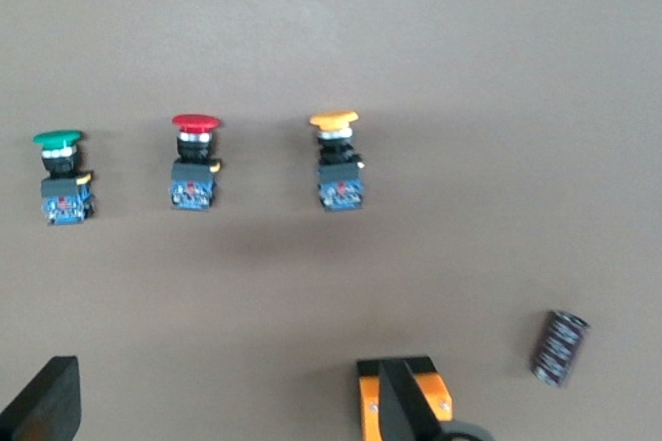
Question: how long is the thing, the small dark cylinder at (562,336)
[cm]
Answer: 6.5 centimetres

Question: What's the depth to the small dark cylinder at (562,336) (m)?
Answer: 0.455 metres

